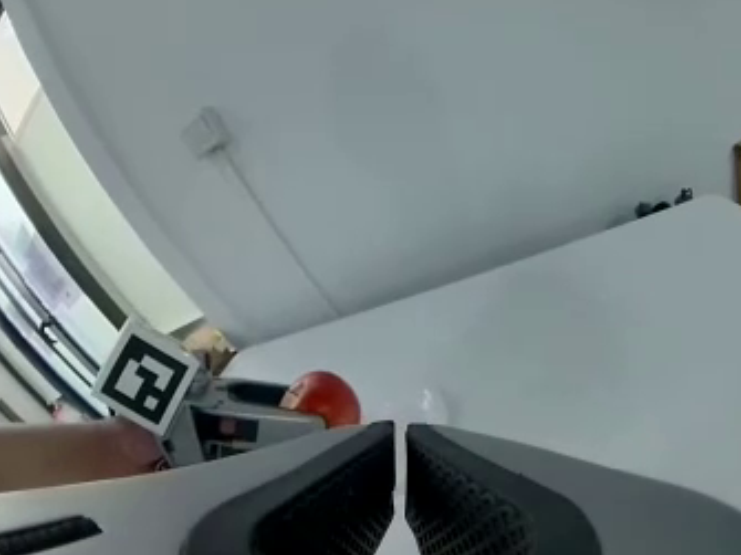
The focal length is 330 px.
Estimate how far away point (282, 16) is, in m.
0.510
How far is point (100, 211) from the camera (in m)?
1.054
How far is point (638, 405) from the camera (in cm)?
27.3
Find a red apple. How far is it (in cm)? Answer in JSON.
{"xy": [328, 399], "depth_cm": 28.1}
